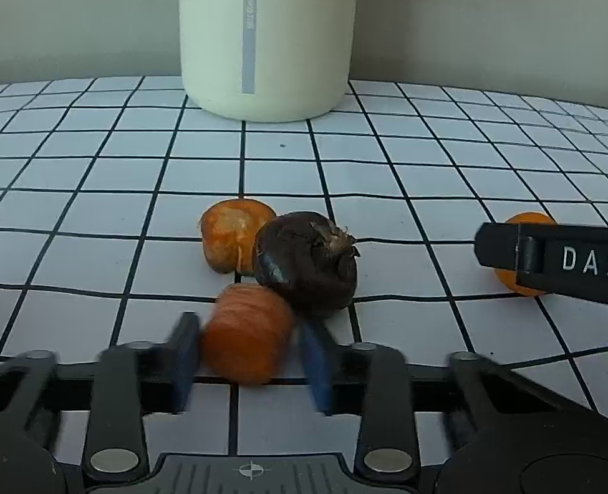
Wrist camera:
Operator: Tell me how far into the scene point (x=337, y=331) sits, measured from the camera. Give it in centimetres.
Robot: About 18.1 cm.
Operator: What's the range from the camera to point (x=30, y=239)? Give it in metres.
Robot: About 0.202 m from the camera.
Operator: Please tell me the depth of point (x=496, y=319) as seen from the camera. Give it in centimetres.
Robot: That's 19.2 cm.
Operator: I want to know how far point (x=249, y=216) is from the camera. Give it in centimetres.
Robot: Depth: 19.5 cm.
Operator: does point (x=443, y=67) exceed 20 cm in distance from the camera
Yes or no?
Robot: Yes
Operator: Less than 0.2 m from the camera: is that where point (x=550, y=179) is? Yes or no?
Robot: No
